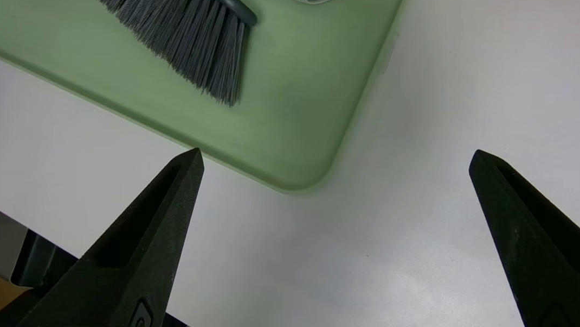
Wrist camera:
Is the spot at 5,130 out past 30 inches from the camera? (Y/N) N
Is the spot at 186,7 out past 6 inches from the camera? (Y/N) Y
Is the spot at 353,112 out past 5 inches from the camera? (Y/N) Y
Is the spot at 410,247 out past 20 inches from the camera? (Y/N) N
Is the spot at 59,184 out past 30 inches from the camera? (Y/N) N
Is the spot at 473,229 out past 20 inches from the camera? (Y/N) N
